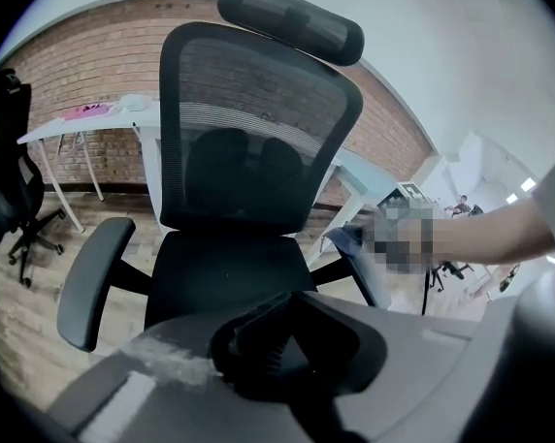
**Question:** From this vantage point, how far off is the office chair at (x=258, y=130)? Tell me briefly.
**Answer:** From where the picture was taken, the office chair at (x=258, y=130) is about 0.310 metres away.

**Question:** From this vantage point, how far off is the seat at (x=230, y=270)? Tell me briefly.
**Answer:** From where the picture was taken, the seat at (x=230, y=270) is about 0.408 metres away.

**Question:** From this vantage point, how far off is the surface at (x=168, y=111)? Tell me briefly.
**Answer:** From where the picture was taken, the surface at (x=168, y=111) is about 0.239 metres away.

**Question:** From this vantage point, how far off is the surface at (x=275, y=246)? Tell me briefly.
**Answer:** From where the picture was taken, the surface at (x=275, y=246) is about 0.522 metres away.

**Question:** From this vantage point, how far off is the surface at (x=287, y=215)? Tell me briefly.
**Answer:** From where the picture was taken, the surface at (x=287, y=215) is about 0.449 metres away.

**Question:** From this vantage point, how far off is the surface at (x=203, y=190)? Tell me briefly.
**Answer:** From where the picture was taken, the surface at (x=203, y=190) is about 0.358 metres away.

